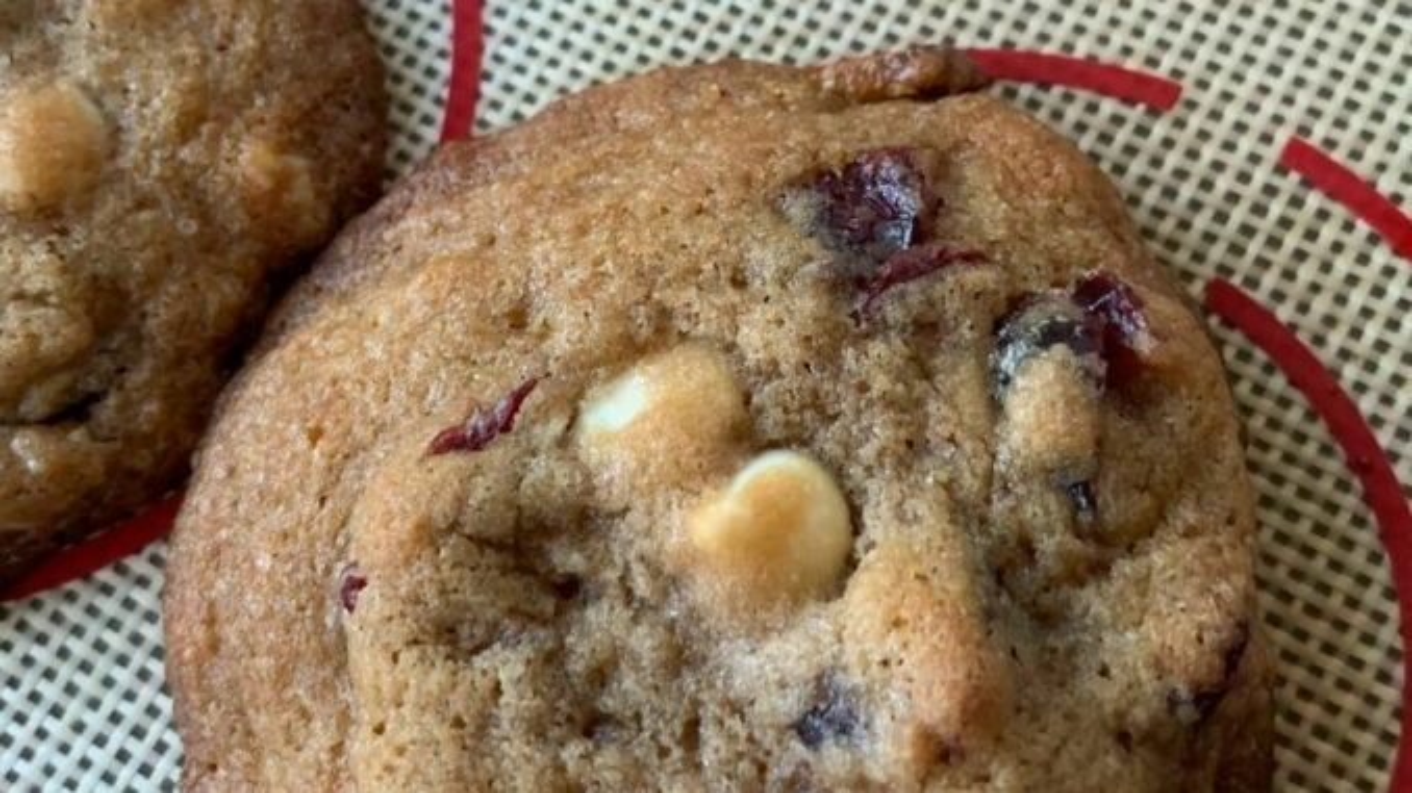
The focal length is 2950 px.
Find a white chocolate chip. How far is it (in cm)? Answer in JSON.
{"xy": [663, 421], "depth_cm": 18.2}
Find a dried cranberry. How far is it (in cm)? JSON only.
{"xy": [875, 202], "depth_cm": 19.1}
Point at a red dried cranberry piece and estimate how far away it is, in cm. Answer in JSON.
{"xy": [911, 271], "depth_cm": 18.7}
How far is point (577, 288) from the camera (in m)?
0.190
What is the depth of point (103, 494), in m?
0.206
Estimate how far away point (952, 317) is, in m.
0.186
